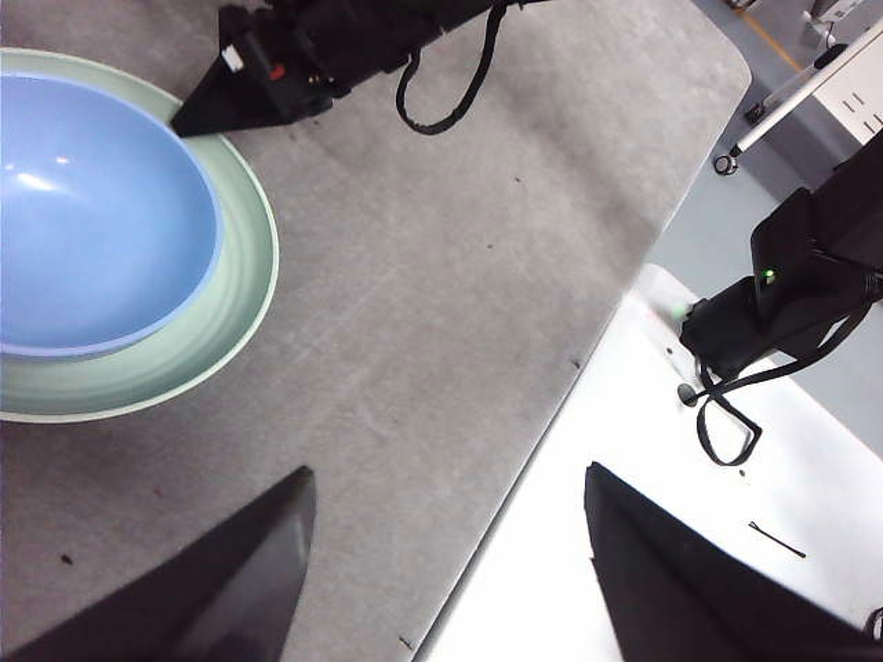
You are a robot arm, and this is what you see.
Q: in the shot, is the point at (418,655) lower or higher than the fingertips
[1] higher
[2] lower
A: 2
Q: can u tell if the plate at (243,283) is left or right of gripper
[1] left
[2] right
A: 1
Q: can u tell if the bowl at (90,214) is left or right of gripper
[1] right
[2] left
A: 2
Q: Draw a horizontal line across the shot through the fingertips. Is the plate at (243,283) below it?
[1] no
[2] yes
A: 1
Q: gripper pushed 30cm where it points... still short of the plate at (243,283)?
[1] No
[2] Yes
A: 1
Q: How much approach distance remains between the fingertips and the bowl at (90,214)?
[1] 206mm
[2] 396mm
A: 1
